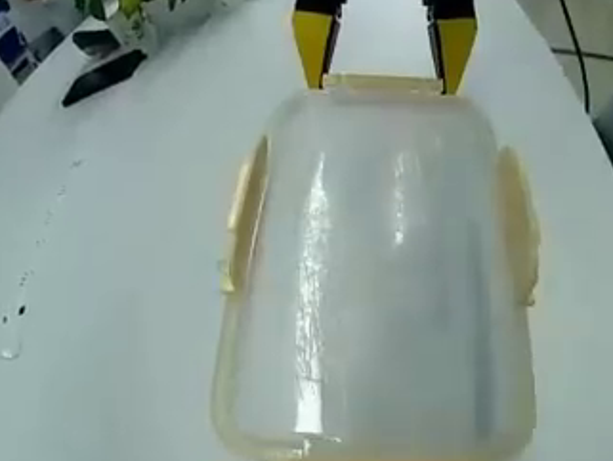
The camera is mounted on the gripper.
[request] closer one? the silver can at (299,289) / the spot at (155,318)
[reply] No silver can in view, so I can't say.
[request] Ranking the spot at (90,423) and the spot at (128,263) by distance from the camera, which comes out farther?
[reply] The farther one is the spot at (128,263).
[request] Give the pixel coordinates of a white table.
[reply] (56,295)
[request] The spot at (600,173) is how far from the camera?
[reply] I'd say 27.7 centimeters.
